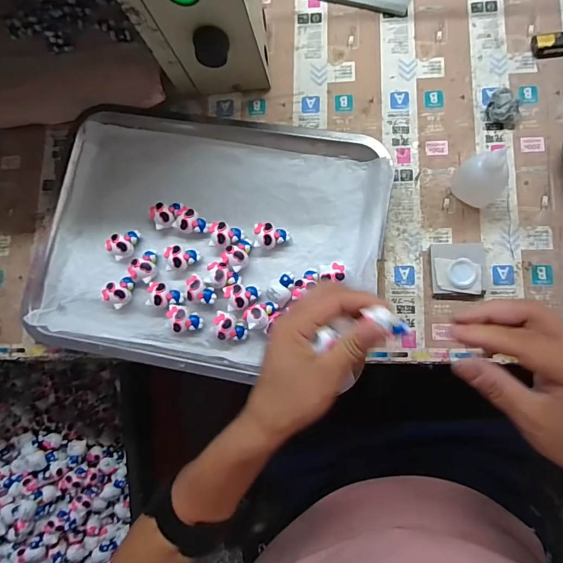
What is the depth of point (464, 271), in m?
0.376
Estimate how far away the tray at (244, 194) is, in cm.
40.4
